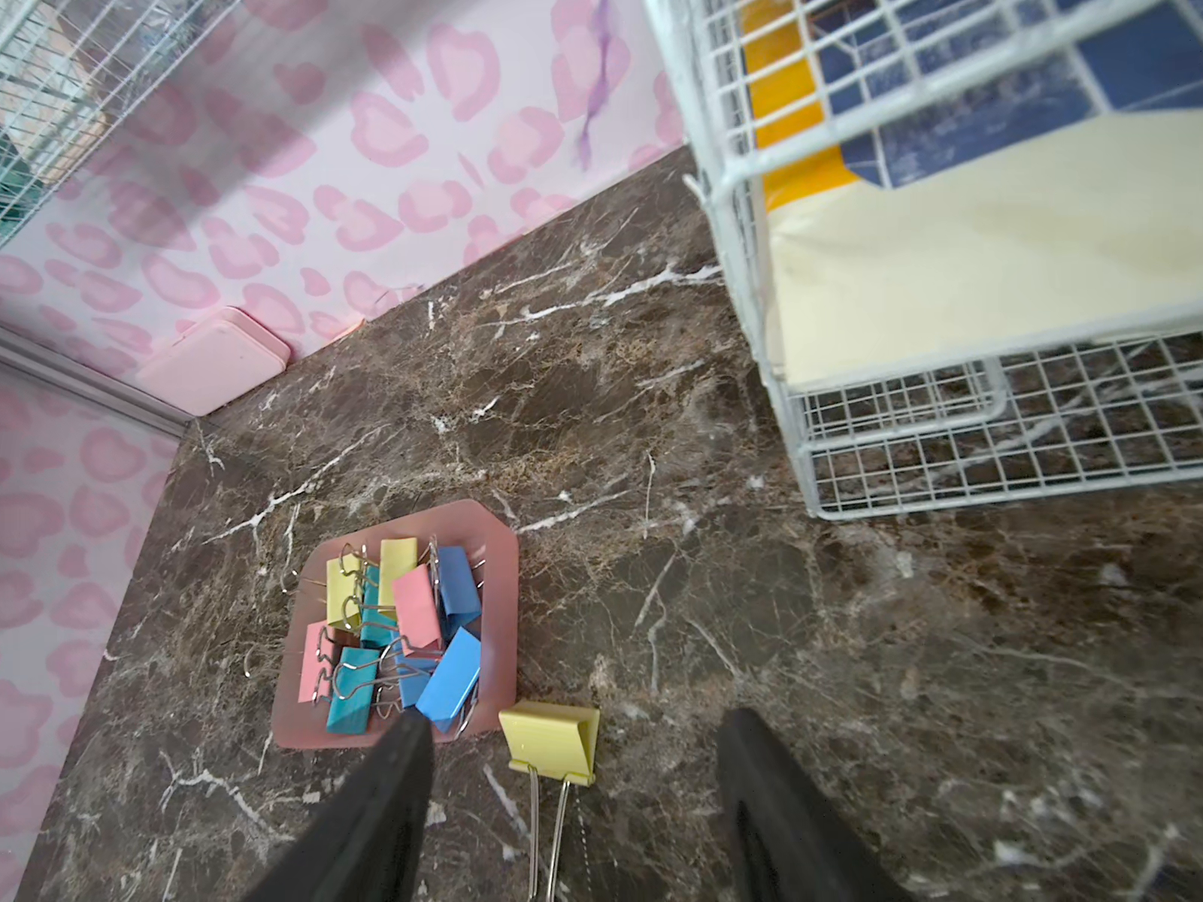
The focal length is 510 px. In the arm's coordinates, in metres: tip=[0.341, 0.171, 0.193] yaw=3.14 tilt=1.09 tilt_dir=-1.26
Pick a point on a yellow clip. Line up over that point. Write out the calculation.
Yellow clip: at (549, 740)
Spot straight below the gripper: (775, 763)
Gap right in the picture: about -0.108 m
Gap up in the picture: about 0.011 m
Picture right, in the arm's axes = (cos(yaw), sin(yaw)) = (cos(3.14), sin(3.14)) = (-1.000, 0.002)
Picture up, in the arm's axes = (-sin(yaw), cos(yaw)) = (-0.002, -1.000)
Move = gap right * picture right + gap up * picture up = -0.108 * (-1.000, 0.002) + 0.011 * (-0.002, -1.000) = (0.108, -0.011) m
New position = tip + move = (0.341, 0.171) + (0.108, -0.011) = (0.449, 0.160) m
Length of the move = sqrt(0.108^2 + (-0.011)^2) = 0.109 m
Lined up before moving (within 0.02 m)? 0.109 >= 0.02, so no
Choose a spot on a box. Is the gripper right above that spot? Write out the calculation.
Box: at (495, 546)
Spot straight below the gripper: (775, 763)
Gap right in the picture: about -0.141 m
Gap up in the picture: about 0.112 m
Picture right, in the arm's axes = (cos(yaw), sin(yaw)) = (cos(3.14), sin(3.14)) = (-1.000, 0.002)
Picture up, in the arm's axes = (-sin(yaw), cos(yaw)) = (-0.002, -1.000)
Move = gap right * picture right + gap up * picture up = -0.141 * (-1.000, 0.002) + 0.112 * (-0.002, -1.000) = (0.141, -0.112) m
New position = tip + move = (0.341, 0.171) + (0.141, -0.112) = (0.482, 0.059) m
Length of the move = sqrt(0.141^2 + (-0.112)^2) = 0.180 m
Lined up (within 0.02 m)? 0.180 >= 0.02, so no
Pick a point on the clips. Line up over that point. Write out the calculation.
Clips: at (418, 609)
Spot straight below the gripper: (775, 763)
Gap right in the picture: about -0.193 m
Gap up in the picture: about 0.080 m
Picture right, in the arm's axes = (cos(yaw), sin(yaw)) = (cos(3.14), sin(3.14)) = (-1.000, 0.002)
Picture up, in the arm's axes = (-sin(yaw), cos(yaw)) = (-0.002, -1.000)
Move = gap right * picture right + gap up * picture up = -0.193 * (-1.000, 0.002) + 0.080 * (-0.002, -1.000) = (0.193, -0.080) m
New position = tip + move = (0.341, 0.171) + (0.193, -0.080) = (0.534, 0.091) m
Length of the move = sqrt(0.193^2 + (-0.080)^2) = 0.209 m
Lined up before moving (within 0.02 m)? 0.209 >= 0.02, so no
